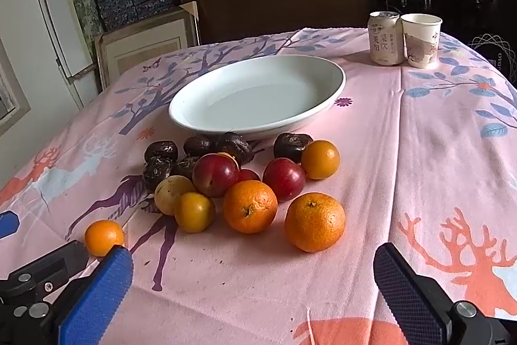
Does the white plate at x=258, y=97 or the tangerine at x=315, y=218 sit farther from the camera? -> The white plate.
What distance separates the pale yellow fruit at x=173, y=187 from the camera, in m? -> Approximately 0.281 meters.
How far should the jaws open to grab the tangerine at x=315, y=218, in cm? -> Approximately 4.5 centimeters.
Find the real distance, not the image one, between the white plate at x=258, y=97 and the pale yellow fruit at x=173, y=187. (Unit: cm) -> Approximately 22.1 centimeters.
